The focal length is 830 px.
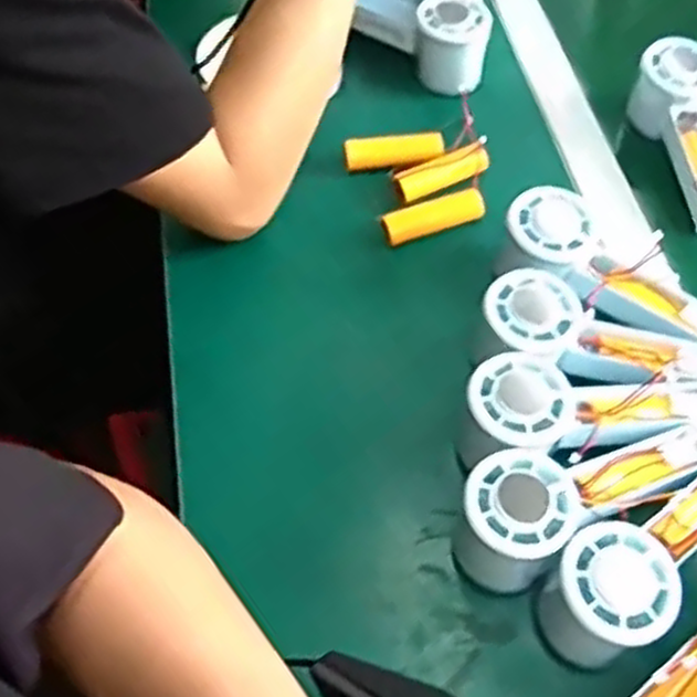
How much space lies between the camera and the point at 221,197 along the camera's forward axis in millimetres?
534

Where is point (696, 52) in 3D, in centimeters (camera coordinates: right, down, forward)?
(26.6, -22.7, 59.8)

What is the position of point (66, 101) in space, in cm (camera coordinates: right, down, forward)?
(-14.4, -13.1, 45.8)

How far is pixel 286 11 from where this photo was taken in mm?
494

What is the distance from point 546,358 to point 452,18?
315 millimetres

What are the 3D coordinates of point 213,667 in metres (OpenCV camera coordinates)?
(-0.053, 0.132, 0.362)

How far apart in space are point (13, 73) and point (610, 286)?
34.7 cm

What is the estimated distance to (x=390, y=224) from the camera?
0.57m

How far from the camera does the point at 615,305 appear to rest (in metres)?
0.49

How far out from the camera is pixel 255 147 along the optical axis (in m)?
0.52

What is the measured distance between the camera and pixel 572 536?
40.1 cm

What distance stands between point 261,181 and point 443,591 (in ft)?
0.90

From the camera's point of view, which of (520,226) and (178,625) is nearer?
(178,625)

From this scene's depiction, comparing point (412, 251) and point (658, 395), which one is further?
point (412, 251)

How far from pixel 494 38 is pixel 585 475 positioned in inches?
14.71

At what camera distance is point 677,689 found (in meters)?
0.38

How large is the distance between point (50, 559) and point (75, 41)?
0.25m

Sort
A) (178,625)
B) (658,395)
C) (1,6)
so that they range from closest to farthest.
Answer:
(178,625) → (1,6) → (658,395)

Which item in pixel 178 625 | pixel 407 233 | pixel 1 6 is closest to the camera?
pixel 178 625

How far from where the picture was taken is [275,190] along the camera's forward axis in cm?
55.4

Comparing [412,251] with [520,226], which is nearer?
[520,226]

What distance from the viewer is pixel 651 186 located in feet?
2.19

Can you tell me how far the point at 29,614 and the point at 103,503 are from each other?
5.3cm
